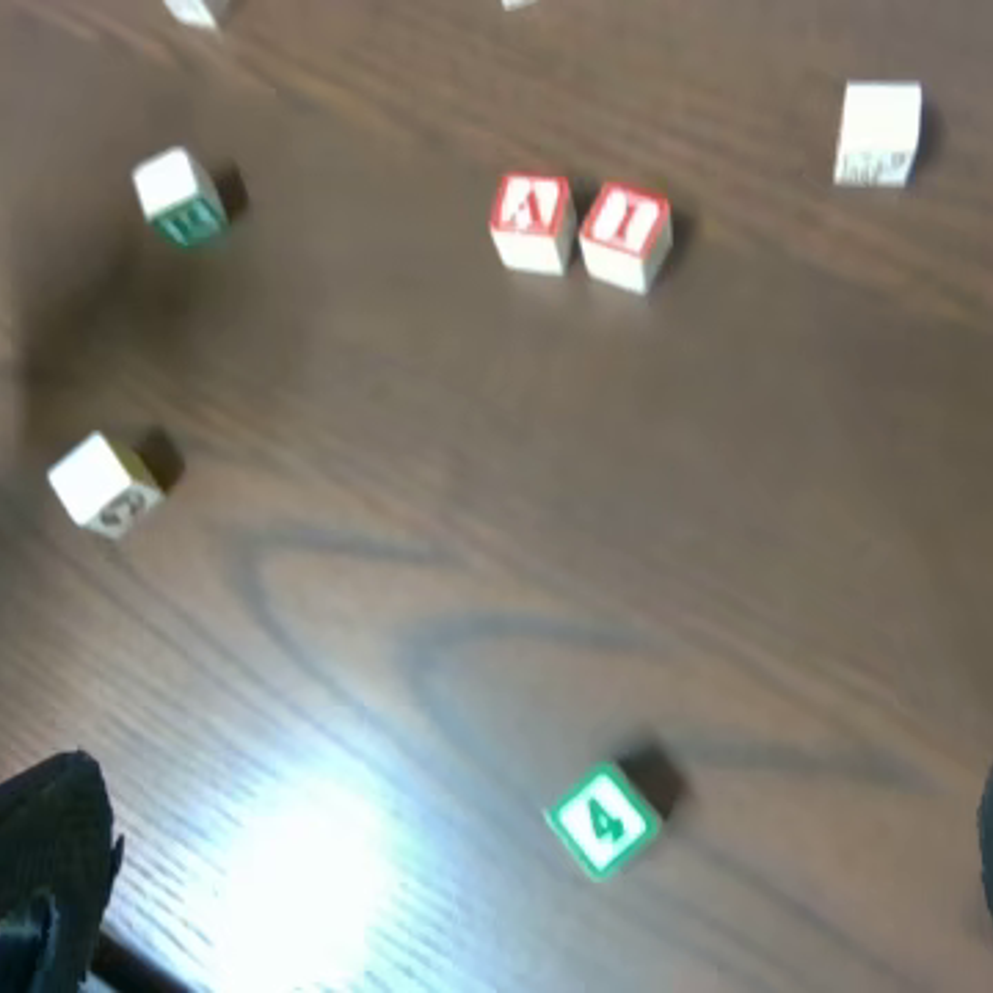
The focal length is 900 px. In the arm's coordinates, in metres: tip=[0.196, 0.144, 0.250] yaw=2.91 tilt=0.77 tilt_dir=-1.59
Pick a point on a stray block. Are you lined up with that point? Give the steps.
Stray block: pixel (881, 108)
Spot straight below the gripper: (670, 801)
Offset right in the picture ≈ 0.100 m
Offset up in the picture ≈ 0.274 m
Picture right, in the arm's axes = (cos(yaw), sin(yaw)) = (cos(2.91), sin(2.91)) = (-0.973, 0.230)
Picture up, in the arm's axes = (-sin(yaw), cos(yaw)) = (-0.230, -0.973)
Move = offset right × picture right + offset up × picture up = 0.100 × (-0.973, 0.230) + 0.274 × (-0.230, -0.973) = (-0.160, -0.244) m
Goal = tip + move = (0.196, 0.144) + (-0.160, -0.244) = (0.036, -0.100) m
Distance to move = √((-0.160)² + (-0.244)²) = 0.292 m
Lined up (within 0.02 m)? 0.292 ≥ 0.02, so no
